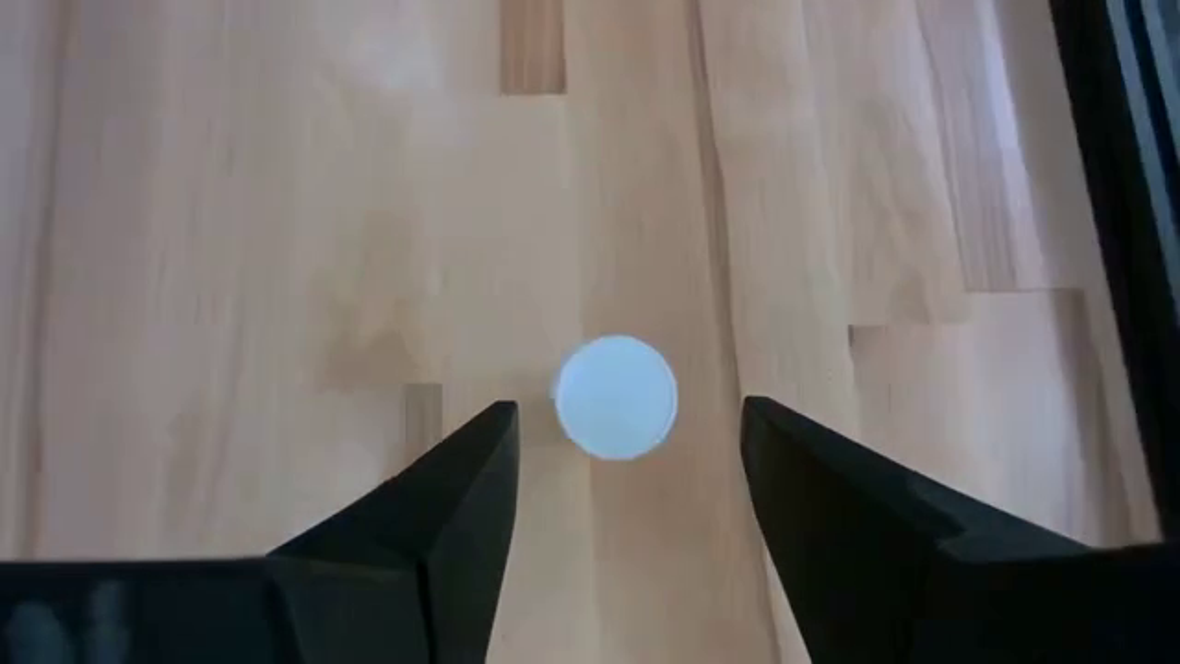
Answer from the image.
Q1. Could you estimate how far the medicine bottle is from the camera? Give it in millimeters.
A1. 129 mm

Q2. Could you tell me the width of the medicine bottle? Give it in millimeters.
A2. 27 mm

